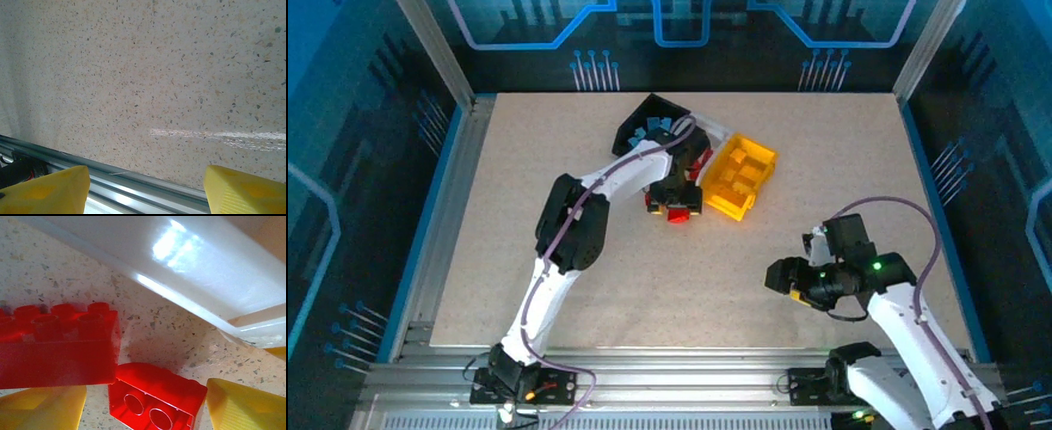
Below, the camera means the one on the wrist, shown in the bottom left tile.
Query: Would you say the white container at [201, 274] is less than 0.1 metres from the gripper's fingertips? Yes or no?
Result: yes
